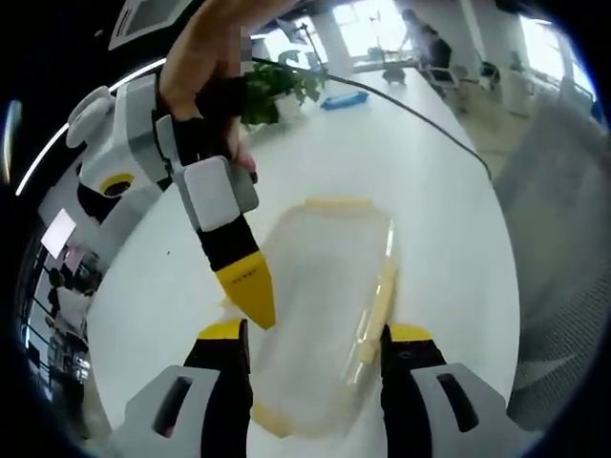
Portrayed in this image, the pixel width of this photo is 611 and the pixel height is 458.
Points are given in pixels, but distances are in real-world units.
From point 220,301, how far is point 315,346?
0.158m

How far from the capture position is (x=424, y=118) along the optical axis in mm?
399

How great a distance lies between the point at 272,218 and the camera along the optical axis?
1.125 ft

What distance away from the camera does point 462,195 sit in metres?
0.220

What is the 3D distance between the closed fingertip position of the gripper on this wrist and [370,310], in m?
0.088

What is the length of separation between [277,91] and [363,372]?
715 millimetres

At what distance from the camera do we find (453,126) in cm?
33.7

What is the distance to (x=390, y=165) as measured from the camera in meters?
0.319

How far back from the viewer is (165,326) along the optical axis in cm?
25.7

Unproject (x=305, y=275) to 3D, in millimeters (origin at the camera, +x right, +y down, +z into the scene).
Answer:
(-6, 53, 241)

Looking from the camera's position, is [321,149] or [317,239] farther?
[321,149]

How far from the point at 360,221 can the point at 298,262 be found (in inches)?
3.86

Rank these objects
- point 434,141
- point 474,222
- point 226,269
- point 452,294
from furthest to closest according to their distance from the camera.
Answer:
point 434,141 → point 474,222 → point 452,294 → point 226,269

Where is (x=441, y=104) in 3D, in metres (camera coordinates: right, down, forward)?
(0.402, -0.392, 0.438)

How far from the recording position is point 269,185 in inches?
16.87

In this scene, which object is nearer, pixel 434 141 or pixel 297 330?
pixel 297 330

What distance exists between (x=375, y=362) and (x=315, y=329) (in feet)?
0.231

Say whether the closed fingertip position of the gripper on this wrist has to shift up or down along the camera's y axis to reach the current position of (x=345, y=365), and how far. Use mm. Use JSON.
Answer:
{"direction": "down", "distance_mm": 72}

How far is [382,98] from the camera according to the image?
0.598m

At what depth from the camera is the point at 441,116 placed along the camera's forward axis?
0.383 metres

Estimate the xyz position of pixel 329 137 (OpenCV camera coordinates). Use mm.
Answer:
(48, -240, 483)

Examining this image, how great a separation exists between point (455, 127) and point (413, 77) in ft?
2.611

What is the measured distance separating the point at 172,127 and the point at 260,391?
23.9cm

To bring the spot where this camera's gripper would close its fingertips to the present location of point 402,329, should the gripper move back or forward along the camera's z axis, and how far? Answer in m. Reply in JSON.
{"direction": "back", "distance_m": 0.037}

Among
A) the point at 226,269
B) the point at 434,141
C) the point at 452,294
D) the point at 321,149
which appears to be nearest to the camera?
the point at 226,269

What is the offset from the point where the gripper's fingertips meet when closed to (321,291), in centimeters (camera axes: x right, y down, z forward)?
(1.4, 1.6, 9.5)

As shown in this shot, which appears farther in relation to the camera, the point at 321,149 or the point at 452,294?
the point at 321,149
